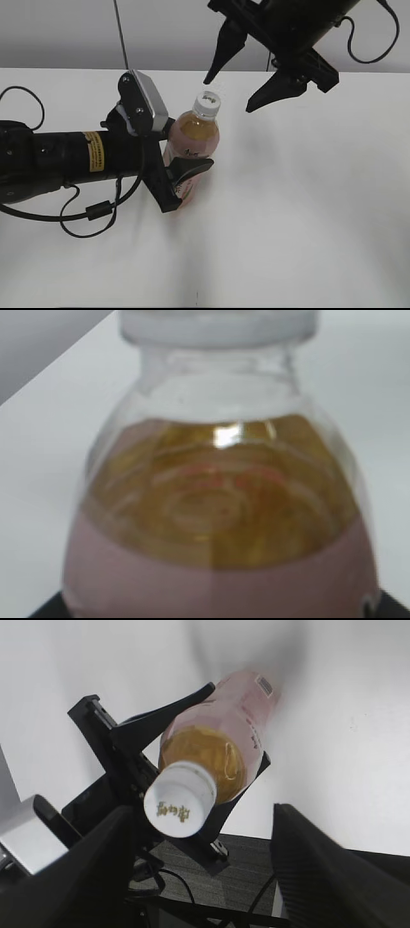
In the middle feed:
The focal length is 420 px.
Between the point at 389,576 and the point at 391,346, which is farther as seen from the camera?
the point at 391,346

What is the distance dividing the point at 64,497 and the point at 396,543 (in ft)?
0.805

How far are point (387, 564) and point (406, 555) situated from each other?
12 millimetres

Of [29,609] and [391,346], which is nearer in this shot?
[29,609]

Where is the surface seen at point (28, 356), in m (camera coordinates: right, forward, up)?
(-0.249, 0.600, 0.152)

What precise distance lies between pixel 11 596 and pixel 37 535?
49mm

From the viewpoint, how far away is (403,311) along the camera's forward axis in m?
0.436

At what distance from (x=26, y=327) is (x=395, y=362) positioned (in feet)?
1.566

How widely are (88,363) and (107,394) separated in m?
0.089

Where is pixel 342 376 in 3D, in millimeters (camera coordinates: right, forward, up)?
(123, 378, 78)

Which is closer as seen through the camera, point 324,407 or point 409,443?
point 409,443

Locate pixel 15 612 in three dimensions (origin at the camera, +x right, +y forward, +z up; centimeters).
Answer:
(-11.9, 27.2, -9.3)

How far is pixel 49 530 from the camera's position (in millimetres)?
319

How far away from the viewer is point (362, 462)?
298mm

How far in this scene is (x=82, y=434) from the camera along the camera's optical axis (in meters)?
0.405

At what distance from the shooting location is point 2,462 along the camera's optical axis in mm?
401

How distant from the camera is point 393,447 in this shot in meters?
0.302

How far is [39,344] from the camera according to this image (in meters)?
0.611

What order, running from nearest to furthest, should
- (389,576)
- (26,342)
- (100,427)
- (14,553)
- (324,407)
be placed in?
(389,576) < (14,553) < (324,407) < (100,427) < (26,342)

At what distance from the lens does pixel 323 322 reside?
0.459 meters

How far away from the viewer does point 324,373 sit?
0.389 m

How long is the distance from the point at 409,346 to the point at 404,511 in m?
0.197

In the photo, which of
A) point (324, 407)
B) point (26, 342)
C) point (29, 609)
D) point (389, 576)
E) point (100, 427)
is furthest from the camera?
point (26, 342)
